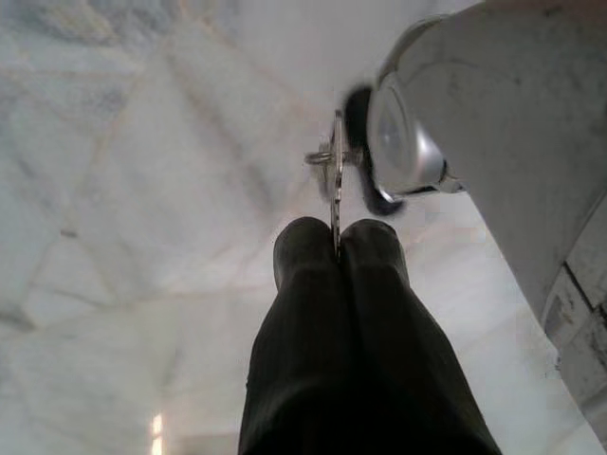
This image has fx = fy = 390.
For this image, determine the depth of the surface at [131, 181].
630 millimeters

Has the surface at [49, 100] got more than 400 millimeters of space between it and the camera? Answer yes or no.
yes

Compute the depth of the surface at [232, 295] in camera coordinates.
680 millimeters

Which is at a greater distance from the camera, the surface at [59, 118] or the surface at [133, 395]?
the surface at [133, 395]

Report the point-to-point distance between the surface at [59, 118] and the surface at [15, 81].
83 millimeters

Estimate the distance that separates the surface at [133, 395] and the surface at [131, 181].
477 millimeters

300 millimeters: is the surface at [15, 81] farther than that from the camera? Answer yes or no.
yes

